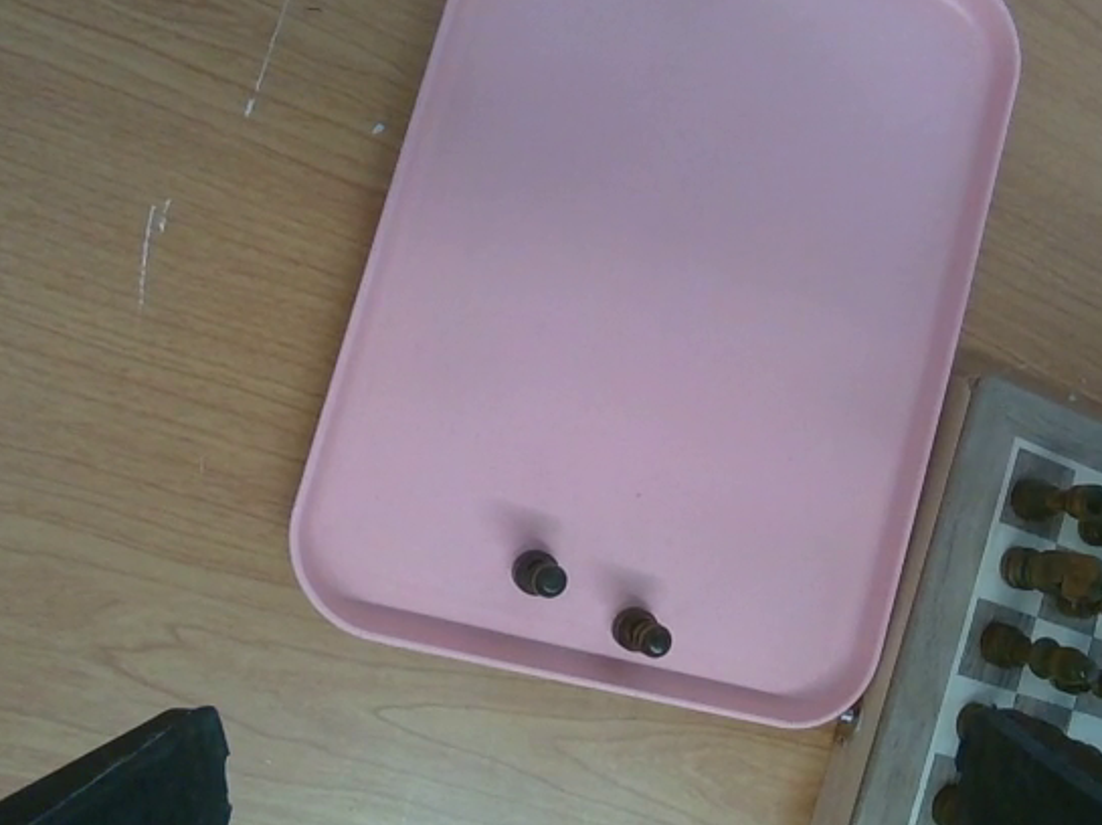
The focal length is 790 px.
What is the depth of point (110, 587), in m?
0.241
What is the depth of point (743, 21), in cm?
29.7
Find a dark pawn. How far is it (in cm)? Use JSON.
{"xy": [1036, 500], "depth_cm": 30.1}
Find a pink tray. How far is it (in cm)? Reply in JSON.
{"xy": [664, 296], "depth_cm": 28.9}
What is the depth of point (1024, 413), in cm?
30.8
